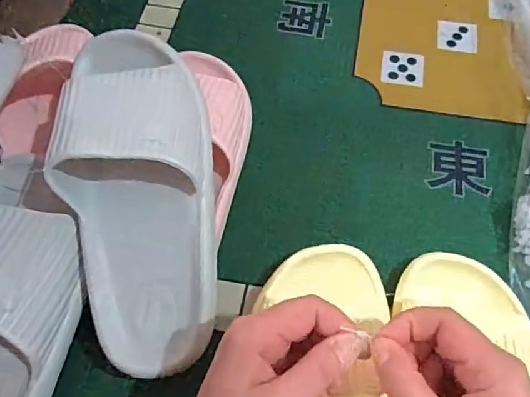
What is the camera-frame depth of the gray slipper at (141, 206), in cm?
35.4
